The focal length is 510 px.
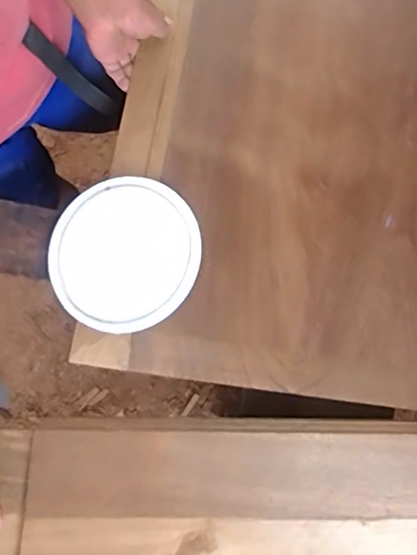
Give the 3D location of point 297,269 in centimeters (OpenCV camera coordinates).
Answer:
(10.6, -1.2, 59.8)

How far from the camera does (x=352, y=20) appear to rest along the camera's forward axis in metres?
0.61

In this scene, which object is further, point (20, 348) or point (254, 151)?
point (20, 348)

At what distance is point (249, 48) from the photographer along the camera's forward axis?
2.046 feet

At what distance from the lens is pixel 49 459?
61.4 centimetres

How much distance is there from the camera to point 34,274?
0.65 metres

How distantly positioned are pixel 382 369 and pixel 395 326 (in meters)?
0.05

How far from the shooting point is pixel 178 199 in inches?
23.82

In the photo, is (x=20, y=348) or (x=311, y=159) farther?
(x=20, y=348)

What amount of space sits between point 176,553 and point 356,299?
31.8cm

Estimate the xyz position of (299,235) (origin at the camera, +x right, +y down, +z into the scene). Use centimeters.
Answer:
(10.9, -5.2, 59.9)

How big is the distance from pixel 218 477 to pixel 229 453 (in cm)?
2.4

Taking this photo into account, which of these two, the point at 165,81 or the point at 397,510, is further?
the point at 165,81

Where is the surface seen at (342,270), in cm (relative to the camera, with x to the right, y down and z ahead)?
(15.7, -1.0, 59.0)

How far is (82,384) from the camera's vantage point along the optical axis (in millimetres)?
1271

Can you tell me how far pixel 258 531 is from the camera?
0.58 meters

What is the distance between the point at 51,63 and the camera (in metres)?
0.58

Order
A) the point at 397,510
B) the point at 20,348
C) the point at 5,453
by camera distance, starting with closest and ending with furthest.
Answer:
the point at 397,510, the point at 5,453, the point at 20,348

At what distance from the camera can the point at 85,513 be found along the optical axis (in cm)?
60.6

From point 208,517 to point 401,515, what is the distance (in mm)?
200

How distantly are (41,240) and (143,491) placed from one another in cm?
30.2

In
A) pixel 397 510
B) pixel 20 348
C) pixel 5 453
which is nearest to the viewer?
pixel 397 510

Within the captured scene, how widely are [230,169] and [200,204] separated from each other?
55 mm
